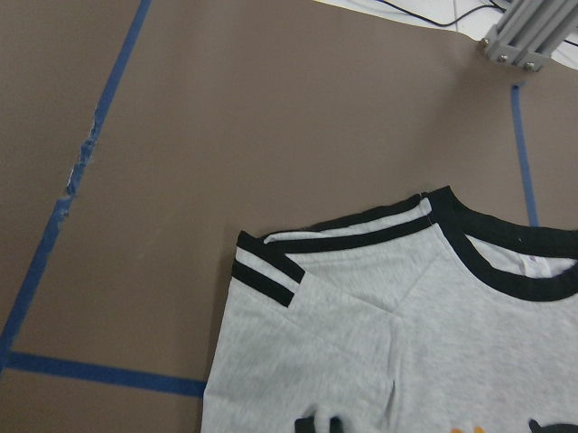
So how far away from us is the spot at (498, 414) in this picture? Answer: 12 inches
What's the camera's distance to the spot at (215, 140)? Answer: 14 inches
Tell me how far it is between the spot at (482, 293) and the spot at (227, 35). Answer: 13 inches
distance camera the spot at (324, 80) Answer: 16 inches
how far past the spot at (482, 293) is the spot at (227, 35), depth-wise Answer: 3 inches
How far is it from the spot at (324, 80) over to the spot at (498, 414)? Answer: 13 inches
